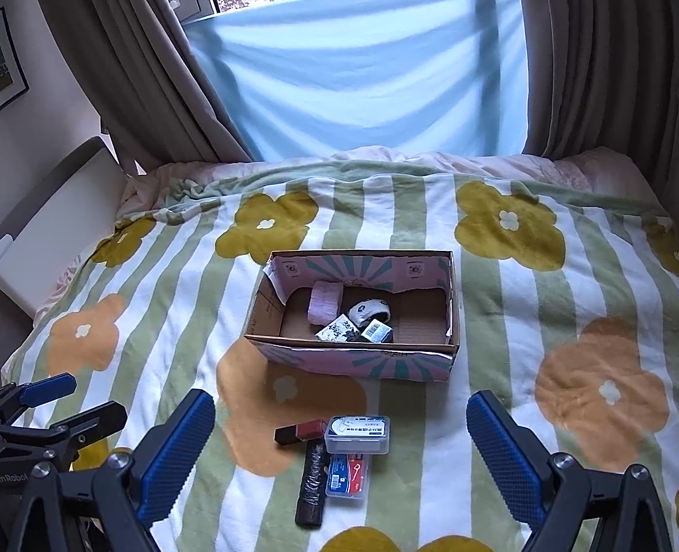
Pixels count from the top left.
> How far does pixel x=120, y=142 sit from pixel x=256, y=550, in centimetres?
Somewhere around 136.5 cm.
> Tell me how far into the scene pixel x=401, y=306 sits, measured from the camera. (Unit: centimetres)
That's 54.7 cm.
> From the camera, how far is pixel x=256, y=550, in centimetres?
28.9 cm.
> i need the depth for pixel x=464, y=131
(Unit: centimetres)
I'd estimate 97.5 cm.
> Tell me the distance from the viewpoint to pixel x=569, y=374. (Unit: centimetres)
About 39.6 cm from the camera.
